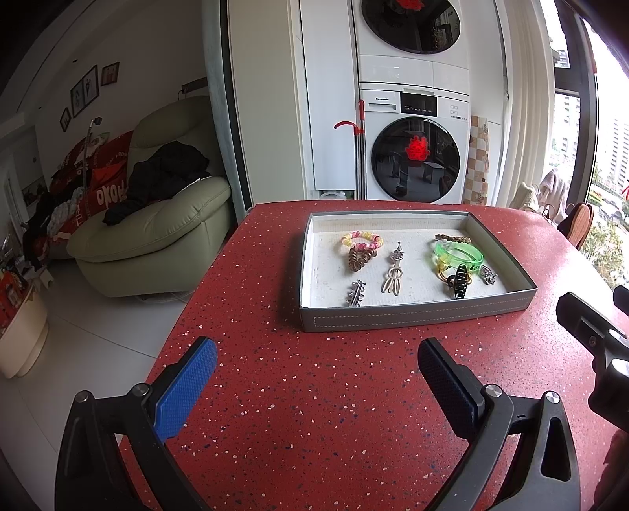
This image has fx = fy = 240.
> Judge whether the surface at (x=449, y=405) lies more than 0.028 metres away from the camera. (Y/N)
Y
